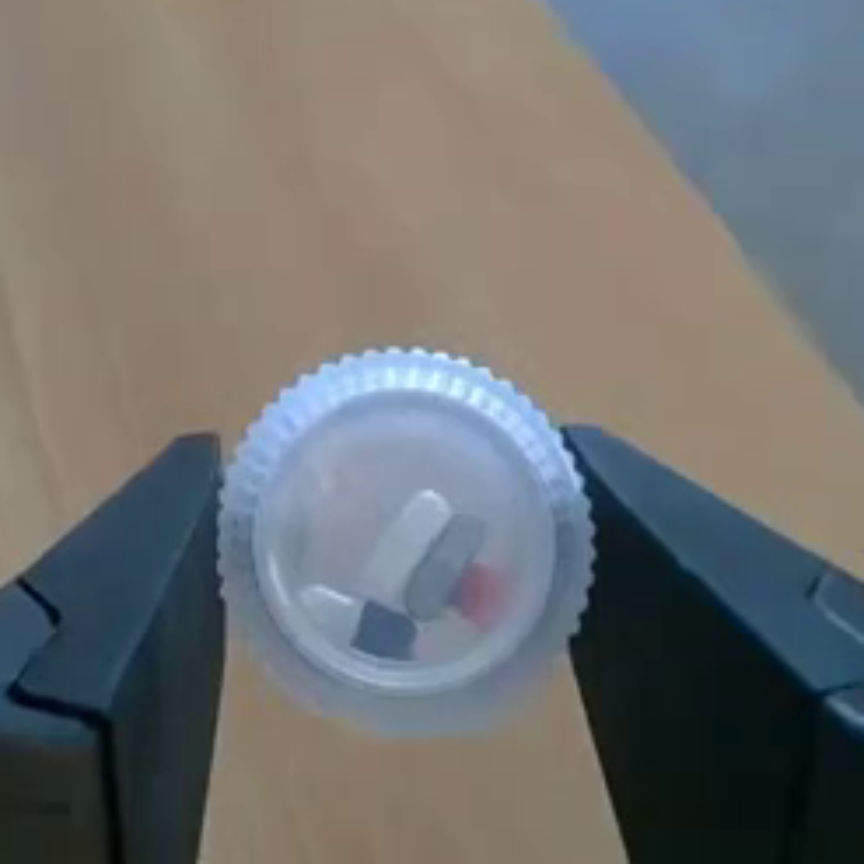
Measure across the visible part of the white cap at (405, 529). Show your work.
Actual size ≈ 3.1 cm
Opposite edges: (405, 351), (405, 732)
Apparent size = 732 - 351 = 381 px
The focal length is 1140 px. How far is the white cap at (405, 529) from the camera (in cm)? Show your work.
Depth = focal length · actual size / apparent size = 1140 · 3.1 / 381 = 9.3 cm
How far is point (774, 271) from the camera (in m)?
1.365
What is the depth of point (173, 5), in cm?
26.0
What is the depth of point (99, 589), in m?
0.073
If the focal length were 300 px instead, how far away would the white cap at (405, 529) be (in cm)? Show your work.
Depth = focal length · actual size / apparent size = 300 · 3.1 / 381 = 2.4 cm
